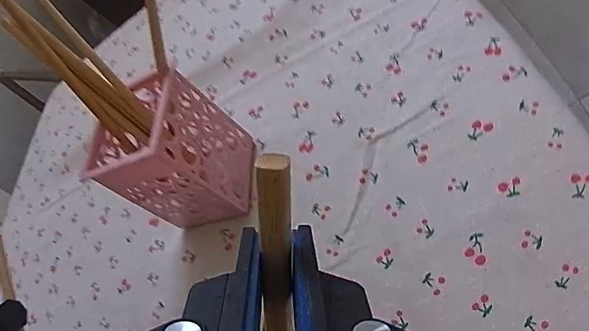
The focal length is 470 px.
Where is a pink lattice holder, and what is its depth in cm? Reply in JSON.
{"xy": [190, 177], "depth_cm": 29.3}
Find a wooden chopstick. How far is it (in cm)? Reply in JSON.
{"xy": [160, 64], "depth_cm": 29.8}
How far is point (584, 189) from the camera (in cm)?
21.4
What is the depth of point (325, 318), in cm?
8.3
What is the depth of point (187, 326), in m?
0.077
